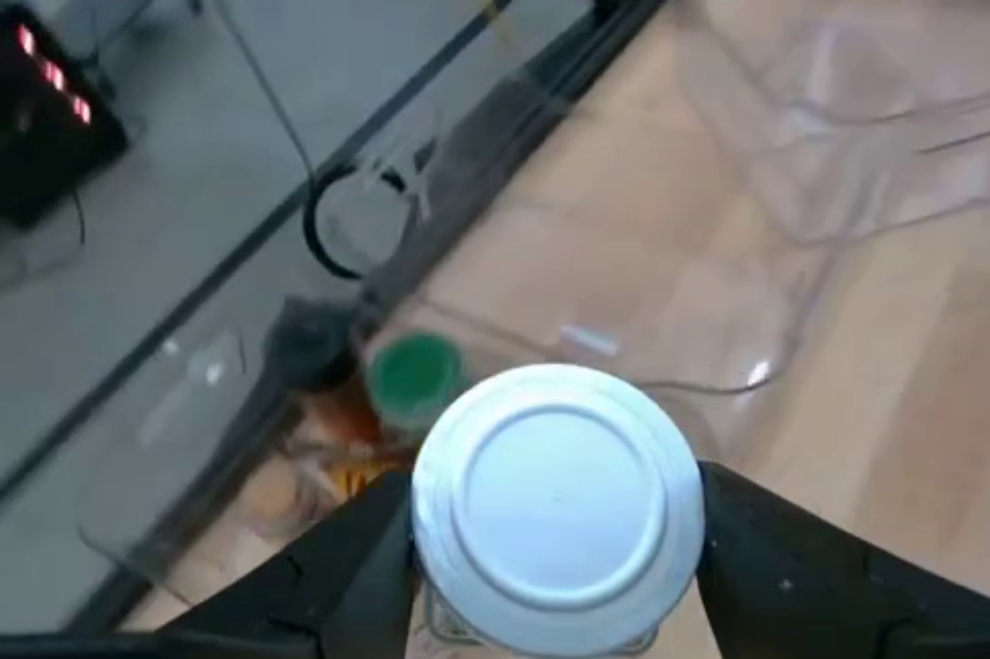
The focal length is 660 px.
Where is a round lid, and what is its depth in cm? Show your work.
Position in the image: (555, 507)
Opposite edges: (557, 365), (557, 657)
Size in the image = 657 - 365 = 292 px
True size ≈ 4.2 cm
Distance = focal length · true size / size in the image = 660 · 4.2 / 292 = 9.5 cm
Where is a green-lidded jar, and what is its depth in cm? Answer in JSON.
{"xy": [415, 375], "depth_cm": 28.9}
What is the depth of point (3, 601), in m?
1.345
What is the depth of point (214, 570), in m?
0.380
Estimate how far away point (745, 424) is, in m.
0.371
